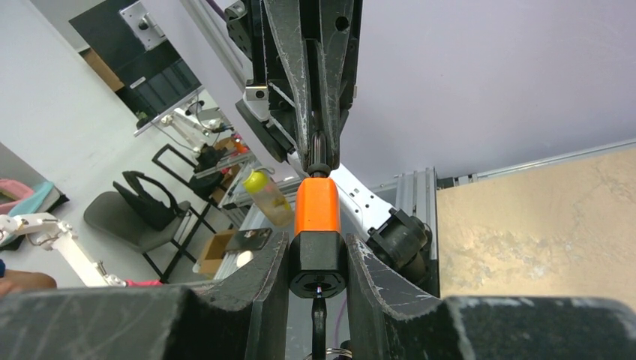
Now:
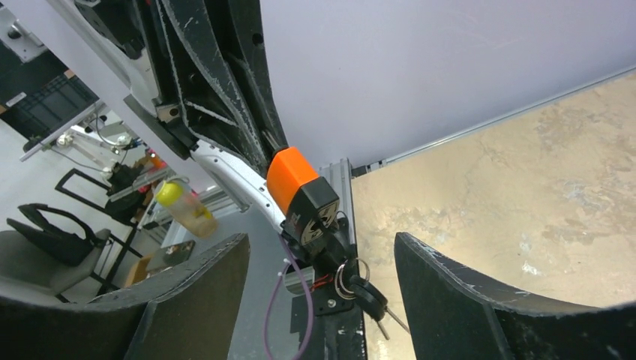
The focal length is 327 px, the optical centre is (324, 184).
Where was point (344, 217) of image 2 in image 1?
[428, 229]
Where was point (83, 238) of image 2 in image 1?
[168, 206]
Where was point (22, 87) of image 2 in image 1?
[143, 72]
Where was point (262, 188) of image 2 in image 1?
[352, 194]
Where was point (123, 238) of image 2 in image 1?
[199, 211]
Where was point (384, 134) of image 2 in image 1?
[479, 147]
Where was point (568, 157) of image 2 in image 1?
out of view
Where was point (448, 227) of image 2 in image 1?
[548, 260]
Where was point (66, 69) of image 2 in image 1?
[178, 58]
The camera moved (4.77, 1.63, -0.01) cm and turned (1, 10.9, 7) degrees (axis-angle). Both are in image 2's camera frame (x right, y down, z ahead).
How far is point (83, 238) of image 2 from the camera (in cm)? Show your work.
Match in image 1: (168, 206)
Lens distortion: small
Corrected for the turn = (168, 206) rotated by (-1, -10.9, -7) degrees = (88, 240)
Disparity in x = 88 − 83 = 5 px, too small to triangulate
Depth ≈ 218.2 cm
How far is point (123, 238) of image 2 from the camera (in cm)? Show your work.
Match in image 1: (199, 211)
Lens distortion: small
Corrected for the turn = (199, 211) rotated by (-1, -10.9, -7) degrees = (126, 240)
Disparity in x = 126 − 123 = 3 px, too small to triangulate
Depth ≈ 259.3 cm
